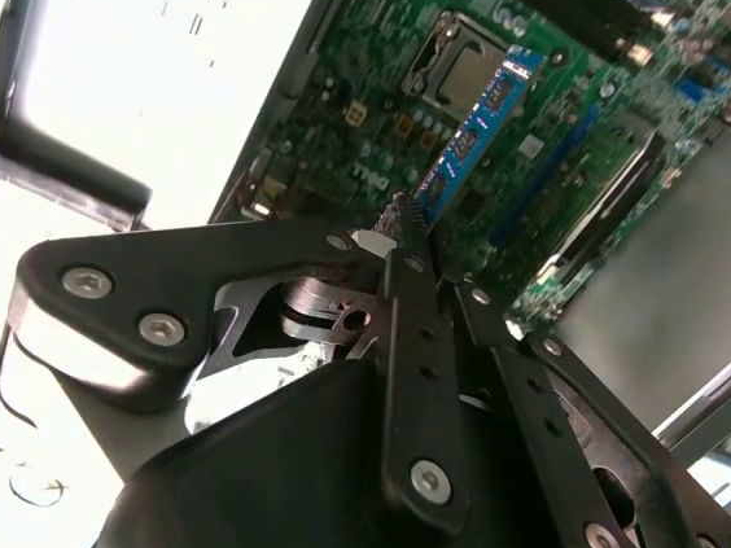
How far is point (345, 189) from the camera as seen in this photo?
1.136 feet

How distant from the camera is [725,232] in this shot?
293 millimetres

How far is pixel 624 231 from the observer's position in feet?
1.185

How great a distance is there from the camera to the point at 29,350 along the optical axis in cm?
7.5

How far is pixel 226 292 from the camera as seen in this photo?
9.2cm

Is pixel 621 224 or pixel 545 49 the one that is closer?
pixel 545 49

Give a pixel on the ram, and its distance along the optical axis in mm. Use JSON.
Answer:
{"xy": [478, 131], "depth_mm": 151}

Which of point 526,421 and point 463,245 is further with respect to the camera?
point 463,245

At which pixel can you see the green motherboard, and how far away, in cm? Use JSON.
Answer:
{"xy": [394, 78], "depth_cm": 31.1}

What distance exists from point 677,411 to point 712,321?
2.13 inches

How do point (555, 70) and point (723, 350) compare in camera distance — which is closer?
point (723, 350)

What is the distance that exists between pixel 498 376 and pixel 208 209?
0.467 ft

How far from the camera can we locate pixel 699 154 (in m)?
0.333

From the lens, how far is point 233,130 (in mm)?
186

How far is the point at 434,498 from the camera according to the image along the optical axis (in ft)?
0.212

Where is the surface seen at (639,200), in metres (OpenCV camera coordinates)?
(0.185, -0.050, 0.340)

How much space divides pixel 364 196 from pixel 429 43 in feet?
0.341

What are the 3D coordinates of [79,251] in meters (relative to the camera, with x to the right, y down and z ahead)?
(-0.045, -0.003, 0.082)

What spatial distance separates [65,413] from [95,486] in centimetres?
1.1
